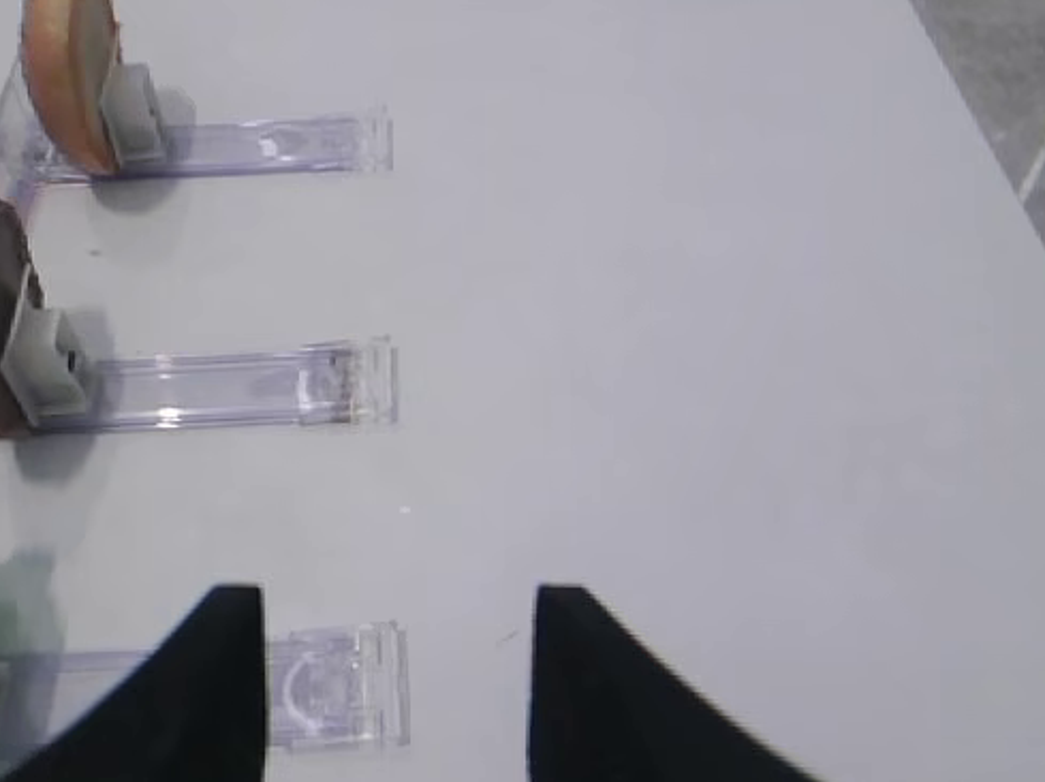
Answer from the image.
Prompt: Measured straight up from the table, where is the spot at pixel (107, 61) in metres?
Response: 0.060

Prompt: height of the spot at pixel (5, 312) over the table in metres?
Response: 0.047

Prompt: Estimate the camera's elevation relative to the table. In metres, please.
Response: 0.316

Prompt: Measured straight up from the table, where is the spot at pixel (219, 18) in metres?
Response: 0.000

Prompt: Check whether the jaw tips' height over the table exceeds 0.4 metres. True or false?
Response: False.

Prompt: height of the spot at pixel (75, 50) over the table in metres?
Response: 0.079

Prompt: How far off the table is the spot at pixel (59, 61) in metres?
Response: 0.077

